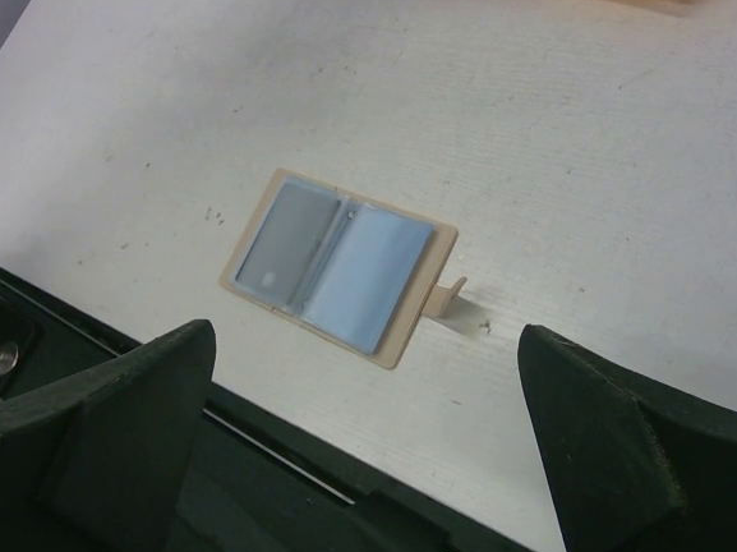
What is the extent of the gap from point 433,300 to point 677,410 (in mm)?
247

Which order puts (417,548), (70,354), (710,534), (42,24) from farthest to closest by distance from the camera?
(42,24)
(70,354)
(417,548)
(710,534)

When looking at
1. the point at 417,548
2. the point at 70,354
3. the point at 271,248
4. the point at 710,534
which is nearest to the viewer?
the point at 710,534

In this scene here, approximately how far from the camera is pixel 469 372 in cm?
30.8

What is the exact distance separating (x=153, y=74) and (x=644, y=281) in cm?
48.0

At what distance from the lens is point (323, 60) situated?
42.8cm

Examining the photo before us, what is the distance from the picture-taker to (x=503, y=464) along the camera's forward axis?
28.6 centimetres

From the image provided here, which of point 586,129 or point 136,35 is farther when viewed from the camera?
point 136,35

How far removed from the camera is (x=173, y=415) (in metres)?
0.12

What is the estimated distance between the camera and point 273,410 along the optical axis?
346 mm

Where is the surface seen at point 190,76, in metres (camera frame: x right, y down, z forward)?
(-0.171, -0.193, 0.483)

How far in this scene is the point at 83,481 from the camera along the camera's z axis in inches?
3.27

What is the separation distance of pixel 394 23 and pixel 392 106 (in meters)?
0.08

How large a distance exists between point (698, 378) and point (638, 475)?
0.23 metres

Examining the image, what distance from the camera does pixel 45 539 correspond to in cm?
7.4

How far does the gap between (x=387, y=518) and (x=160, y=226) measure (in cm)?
30.0

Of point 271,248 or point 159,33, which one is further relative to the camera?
point 159,33

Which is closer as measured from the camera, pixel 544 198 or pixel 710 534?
pixel 710 534

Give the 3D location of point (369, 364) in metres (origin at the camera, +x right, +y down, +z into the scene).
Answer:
(0.001, 0.058, 0.332)

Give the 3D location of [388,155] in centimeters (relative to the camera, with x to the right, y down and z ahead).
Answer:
(1.5, -9.0, 37.6)

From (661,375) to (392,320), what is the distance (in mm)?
160

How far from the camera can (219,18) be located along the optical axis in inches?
19.50

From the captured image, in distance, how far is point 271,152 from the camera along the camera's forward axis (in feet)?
1.37
